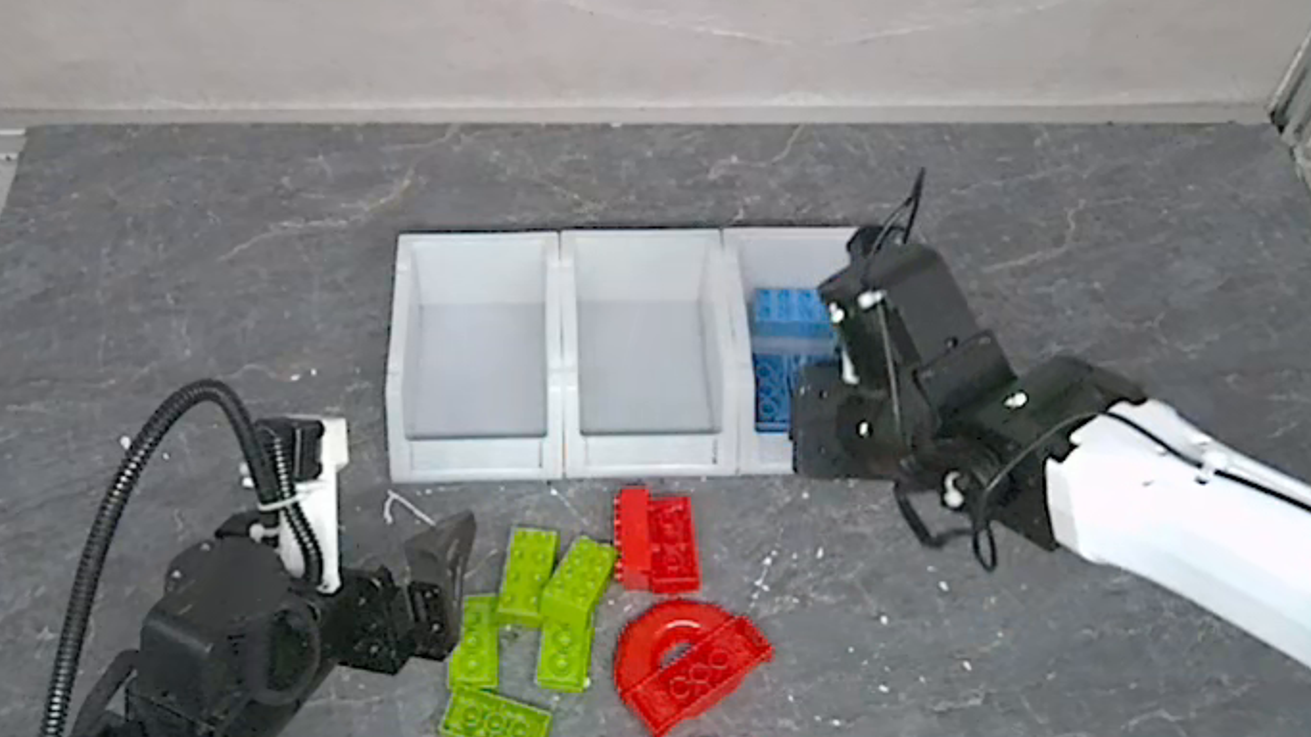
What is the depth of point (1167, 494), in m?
0.57
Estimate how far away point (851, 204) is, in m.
1.18
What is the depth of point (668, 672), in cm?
89.4
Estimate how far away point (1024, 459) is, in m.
0.61
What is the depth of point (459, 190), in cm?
118.5
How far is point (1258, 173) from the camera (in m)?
1.20
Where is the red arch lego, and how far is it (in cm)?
(678, 661), 89.4 cm
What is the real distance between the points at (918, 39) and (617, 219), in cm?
31.1
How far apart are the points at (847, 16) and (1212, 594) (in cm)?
72.4
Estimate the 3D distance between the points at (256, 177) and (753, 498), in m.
0.51
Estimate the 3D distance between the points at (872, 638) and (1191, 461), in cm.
40.4
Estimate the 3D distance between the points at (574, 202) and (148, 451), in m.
0.61
